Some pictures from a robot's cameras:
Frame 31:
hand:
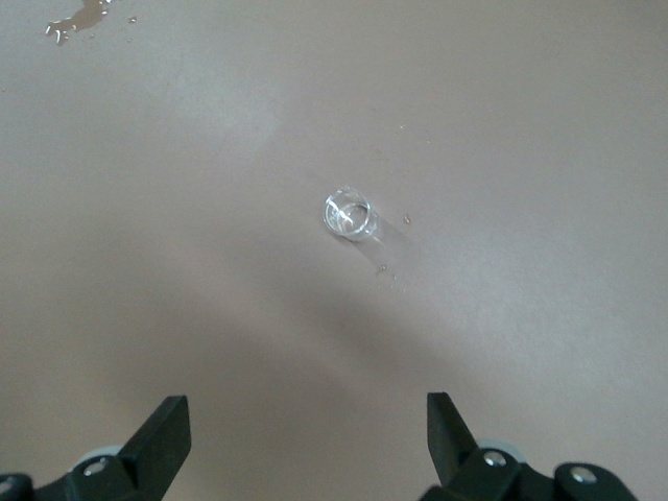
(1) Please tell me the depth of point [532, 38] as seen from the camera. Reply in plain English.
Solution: The image puts point [532, 38] at a depth of 431 mm.
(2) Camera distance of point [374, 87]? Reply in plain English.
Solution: The camera sees point [374, 87] at a depth of 473 mm.
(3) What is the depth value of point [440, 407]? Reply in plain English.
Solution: The range from the camera to point [440, 407] is 136 mm.
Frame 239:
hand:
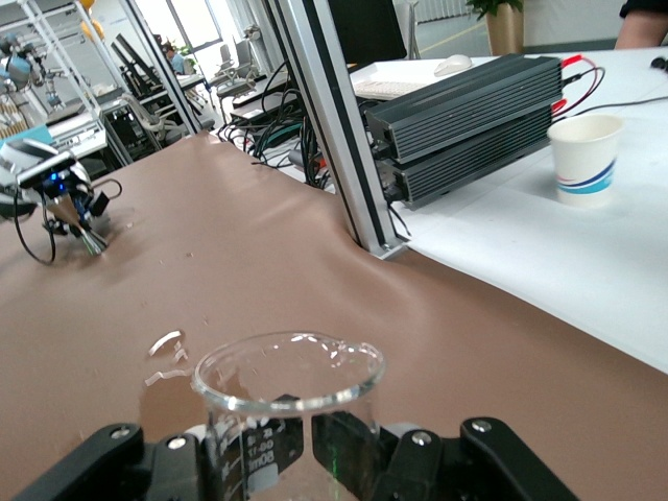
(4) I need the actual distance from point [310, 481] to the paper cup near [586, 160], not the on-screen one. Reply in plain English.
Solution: Between point [310, 481] and the paper cup near [586, 160], the distance is 441 mm.
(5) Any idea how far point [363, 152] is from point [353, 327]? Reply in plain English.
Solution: The real-world distance between point [363, 152] and point [353, 327] is approximately 179 mm.
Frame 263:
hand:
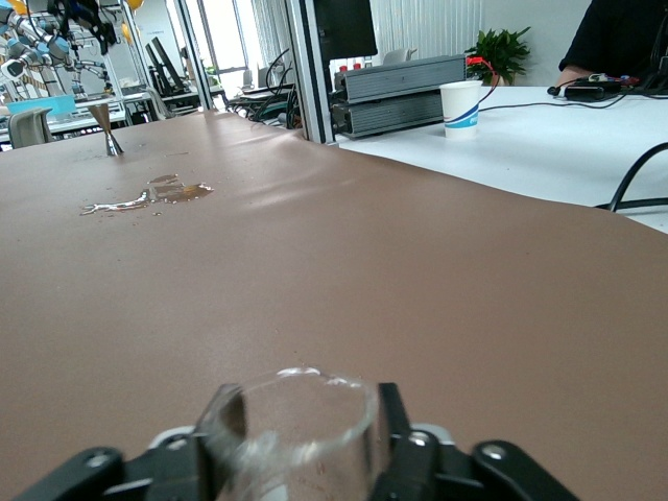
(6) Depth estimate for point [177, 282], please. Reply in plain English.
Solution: The camera sees point [177, 282] at a depth of 334 mm.
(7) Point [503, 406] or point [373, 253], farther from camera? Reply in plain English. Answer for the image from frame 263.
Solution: Between point [503, 406] and point [373, 253], the greater distance from the camera belongs to point [373, 253].
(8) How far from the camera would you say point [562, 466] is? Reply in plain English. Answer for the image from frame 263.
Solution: Seen from the camera, point [562, 466] lies at a depth of 153 mm.
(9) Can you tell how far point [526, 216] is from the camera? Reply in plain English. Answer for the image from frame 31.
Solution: The distance between the lens and point [526, 216] is 414 mm.
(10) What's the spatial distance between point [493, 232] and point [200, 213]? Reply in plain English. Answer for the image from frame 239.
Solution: The 3D distance between point [493, 232] and point [200, 213] comes to 547 mm.
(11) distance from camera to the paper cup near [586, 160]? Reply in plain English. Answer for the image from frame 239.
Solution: Relative to the camera, the paper cup near [586, 160] sits at a depth of 415 mm.
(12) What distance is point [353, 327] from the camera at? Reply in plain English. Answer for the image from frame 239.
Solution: The image puts point [353, 327] at a depth of 397 mm.
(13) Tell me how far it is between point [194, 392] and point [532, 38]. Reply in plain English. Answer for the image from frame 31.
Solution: distance from point [194, 392] to point [532, 38] is roughly 560 mm
